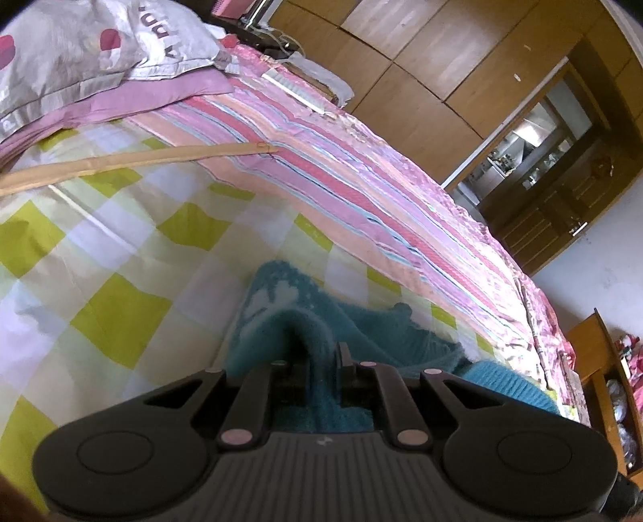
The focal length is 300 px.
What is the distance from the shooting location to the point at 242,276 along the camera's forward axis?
0.24 metres

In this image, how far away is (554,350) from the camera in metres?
0.78

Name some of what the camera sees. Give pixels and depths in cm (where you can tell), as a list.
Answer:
- pink striped blanket (342,169): 54.0 cm
- green-and-white checked bedspread (120,257): 18.1 cm
- small fuzzy teal garment (361,333)
- long wooden stick (133,162): 24.6 cm

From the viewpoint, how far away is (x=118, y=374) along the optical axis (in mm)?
136

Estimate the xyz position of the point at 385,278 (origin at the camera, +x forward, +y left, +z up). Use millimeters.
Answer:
(383, -79, 0)

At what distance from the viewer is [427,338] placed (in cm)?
30.6

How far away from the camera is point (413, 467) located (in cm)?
4.9

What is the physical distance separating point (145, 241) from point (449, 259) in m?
0.54

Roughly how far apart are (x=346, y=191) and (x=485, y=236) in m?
0.71

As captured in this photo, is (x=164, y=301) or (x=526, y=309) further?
(x=526, y=309)

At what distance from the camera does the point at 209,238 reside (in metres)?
0.24

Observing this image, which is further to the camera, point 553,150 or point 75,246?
point 553,150

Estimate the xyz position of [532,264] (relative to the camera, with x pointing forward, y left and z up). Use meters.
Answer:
(2.079, -1.747, 0.121)

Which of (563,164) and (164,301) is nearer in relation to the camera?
(164,301)

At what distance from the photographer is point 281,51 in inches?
36.31

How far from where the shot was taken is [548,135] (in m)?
3.07

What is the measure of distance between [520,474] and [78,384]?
0.19 metres

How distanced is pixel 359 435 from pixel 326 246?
292mm
